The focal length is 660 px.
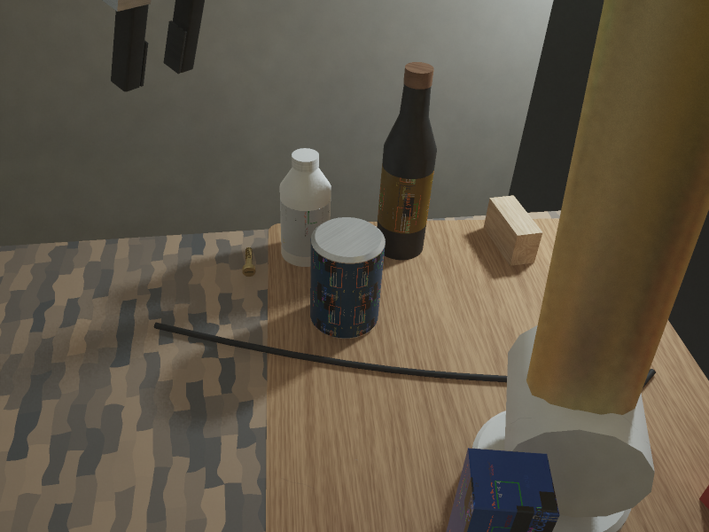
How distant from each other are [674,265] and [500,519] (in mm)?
169

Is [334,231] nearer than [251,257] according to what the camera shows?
Yes

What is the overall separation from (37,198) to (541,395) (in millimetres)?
837

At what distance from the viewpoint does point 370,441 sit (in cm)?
59.5

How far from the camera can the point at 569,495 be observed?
473 mm

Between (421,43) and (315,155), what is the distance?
0.34 m

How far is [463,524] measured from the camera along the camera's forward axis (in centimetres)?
37.6

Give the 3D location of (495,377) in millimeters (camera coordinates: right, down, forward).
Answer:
(141, 111, 653)

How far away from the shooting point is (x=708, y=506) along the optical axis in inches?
21.88

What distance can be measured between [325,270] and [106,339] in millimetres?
241

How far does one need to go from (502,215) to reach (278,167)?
1.280 feet

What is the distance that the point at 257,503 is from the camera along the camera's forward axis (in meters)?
0.54

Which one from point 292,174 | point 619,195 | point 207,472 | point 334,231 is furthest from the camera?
point 292,174

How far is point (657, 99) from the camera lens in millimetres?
307

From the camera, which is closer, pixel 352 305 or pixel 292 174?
pixel 352 305

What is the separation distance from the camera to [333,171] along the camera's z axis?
3.478ft

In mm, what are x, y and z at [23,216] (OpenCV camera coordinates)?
(-511, -76, 1014)

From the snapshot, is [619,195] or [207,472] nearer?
[619,195]

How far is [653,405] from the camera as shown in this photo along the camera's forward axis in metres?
0.64

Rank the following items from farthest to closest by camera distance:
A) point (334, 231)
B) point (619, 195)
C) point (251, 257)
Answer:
point (251, 257) > point (334, 231) > point (619, 195)

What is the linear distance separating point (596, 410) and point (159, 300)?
47.8cm

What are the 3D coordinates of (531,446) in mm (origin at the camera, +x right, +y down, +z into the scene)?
(121, 123, 449)

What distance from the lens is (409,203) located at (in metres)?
0.75
